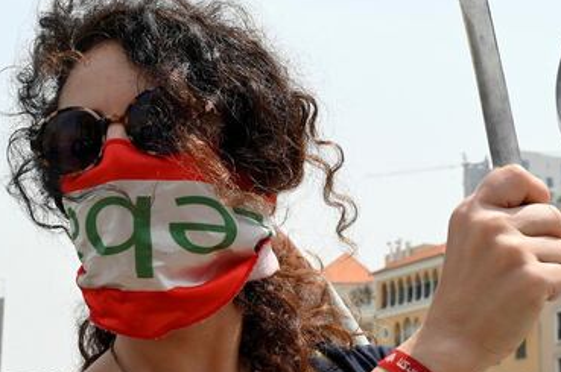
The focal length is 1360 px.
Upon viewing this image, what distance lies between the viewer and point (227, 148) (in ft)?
6.31

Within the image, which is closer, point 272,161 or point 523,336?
point 523,336

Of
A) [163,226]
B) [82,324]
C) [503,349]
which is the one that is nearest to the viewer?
[503,349]

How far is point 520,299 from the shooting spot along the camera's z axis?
53.2 inches

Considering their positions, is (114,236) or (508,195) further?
(114,236)

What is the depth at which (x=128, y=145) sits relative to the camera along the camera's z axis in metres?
1.84

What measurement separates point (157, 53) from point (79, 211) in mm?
254

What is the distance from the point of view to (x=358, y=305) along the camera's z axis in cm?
263

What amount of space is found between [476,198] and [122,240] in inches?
22.7

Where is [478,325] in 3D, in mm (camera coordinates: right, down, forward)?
(200, 141, 1363)

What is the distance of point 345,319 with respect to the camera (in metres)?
2.22

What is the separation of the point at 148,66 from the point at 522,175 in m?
0.71

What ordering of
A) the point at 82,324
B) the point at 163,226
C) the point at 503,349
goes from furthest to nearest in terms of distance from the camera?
the point at 82,324 → the point at 163,226 → the point at 503,349

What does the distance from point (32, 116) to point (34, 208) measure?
6.0 inches

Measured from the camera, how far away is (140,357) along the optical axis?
186cm

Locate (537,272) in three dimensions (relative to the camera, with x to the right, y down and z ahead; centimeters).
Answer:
(26, 9, 135)

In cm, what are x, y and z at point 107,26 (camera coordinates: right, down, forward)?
(-25, -23, 198)

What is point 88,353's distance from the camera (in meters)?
2.14

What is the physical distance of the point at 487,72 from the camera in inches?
59.3

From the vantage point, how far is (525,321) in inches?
53.8

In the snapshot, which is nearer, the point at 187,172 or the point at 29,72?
the point at 187,172

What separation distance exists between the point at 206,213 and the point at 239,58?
0.30 meters
